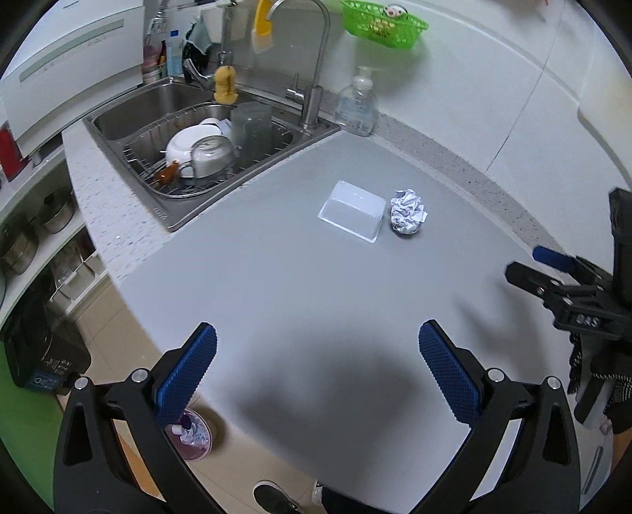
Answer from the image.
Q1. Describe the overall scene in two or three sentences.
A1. This is a kitchen corner with a counter and a metal sink that has dishes on a rack. Open shelves with cookware sit below the counter at the left, and a few small items rest on the grey work surface. Black gripper jaws with blue pads reach in from the bottom, and another gripper is visible at the right.

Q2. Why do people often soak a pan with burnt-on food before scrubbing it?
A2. Soaking softens the stuck food so it comes off more easily.

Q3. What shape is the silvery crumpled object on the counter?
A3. Roughly a ball

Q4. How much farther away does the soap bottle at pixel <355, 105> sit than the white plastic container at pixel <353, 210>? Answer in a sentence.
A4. Depth-wise, the soap bottle at pixel <355, 105> exceeds the white plastic container at pixel <353, 210> by 0.132 m.

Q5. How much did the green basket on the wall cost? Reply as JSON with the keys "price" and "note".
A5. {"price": null, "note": "The photo doesn't show what the basket cost."}

